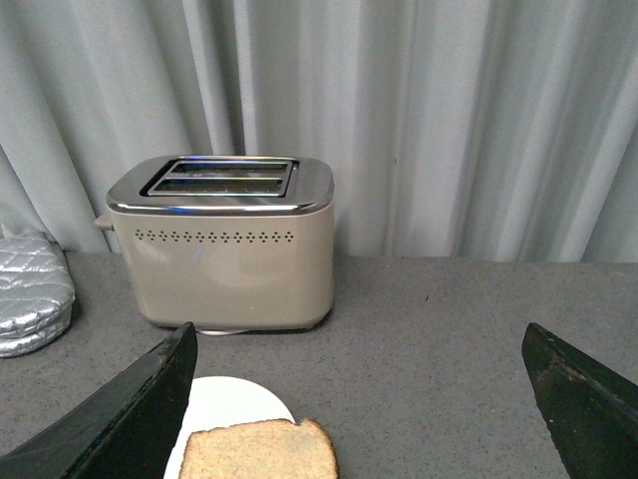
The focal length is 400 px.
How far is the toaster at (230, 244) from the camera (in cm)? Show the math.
Physical size ~ 23.5 cm
Edges: (120, 244), (333, 244)
Size in the image = 333 - 120 = 213 px
Depth = focal length * physical size / size in the image = 400 * 23.5 / 213 = 44.1 cm
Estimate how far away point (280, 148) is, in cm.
61.6
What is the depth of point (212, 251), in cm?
42.4
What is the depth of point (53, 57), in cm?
54.5
